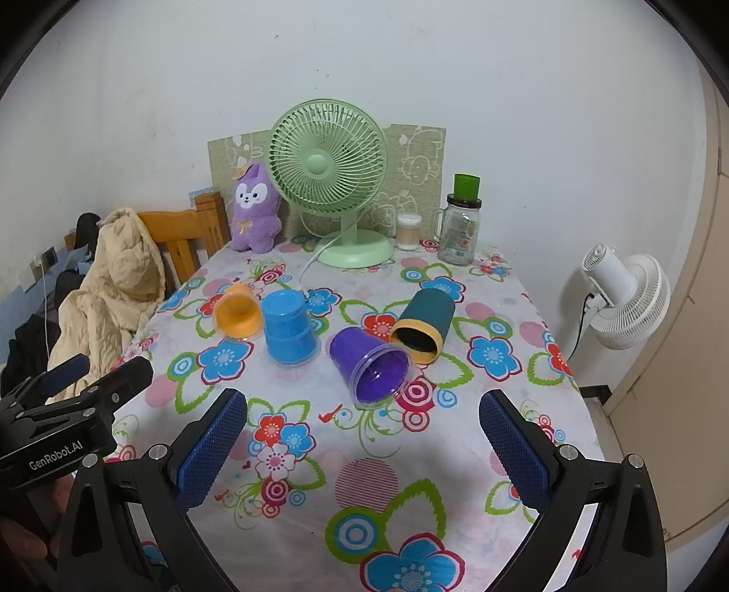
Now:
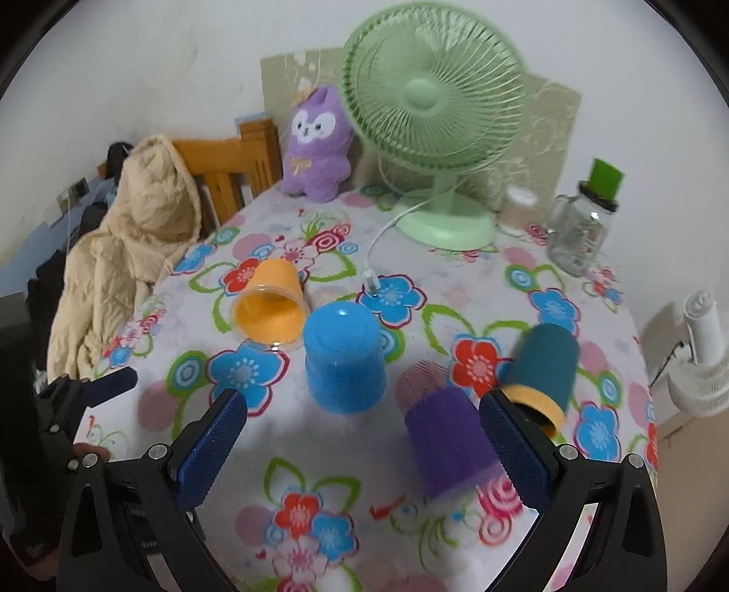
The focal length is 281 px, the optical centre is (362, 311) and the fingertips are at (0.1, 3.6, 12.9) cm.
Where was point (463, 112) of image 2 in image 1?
[345, 170]
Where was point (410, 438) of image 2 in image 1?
[340, 372]
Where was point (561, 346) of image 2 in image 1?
[437, 297]
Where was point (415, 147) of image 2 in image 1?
[319, 199]
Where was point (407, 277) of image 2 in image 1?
[327, 288]
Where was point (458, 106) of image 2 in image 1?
[341, 167]
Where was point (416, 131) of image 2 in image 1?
[318, 189]
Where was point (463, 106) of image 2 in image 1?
[344, 166]
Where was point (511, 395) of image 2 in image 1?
[396, 326]
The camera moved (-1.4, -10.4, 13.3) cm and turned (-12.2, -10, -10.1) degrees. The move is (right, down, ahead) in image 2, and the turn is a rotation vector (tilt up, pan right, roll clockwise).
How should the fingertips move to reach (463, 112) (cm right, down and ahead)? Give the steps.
Same point in image 1: (345, 170)
Lens distortion: too large to triangulate
Depth: about 21.1 cm
Right of the camera: about 9.9 cm
Down from the camera: about -19.6 cm
From the fingertips = (right, down, depth) - fingertips = (9.9, -19.6, 21.1) - (0.1, 3.6, 12.9) = (9.8, -23.2, 8.2) cm
Would closing now pinch that exact spot? no
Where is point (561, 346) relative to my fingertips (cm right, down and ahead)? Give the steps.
Same point in image 1: (437, 297)
Lens distortion: too large to triangulate
Depth: about 20.5 cm
Right of the camera: about 17.9 cm
Down from the camera: about 3.2 cm
From the fingertips = (right, down, depth) - fingertips = (17.9, 3.2, 20.5) - (0.1, 3.6, 12.9) = (17.8, -0.4, 7.6) cm
Would closing now pinch that exact spot? no
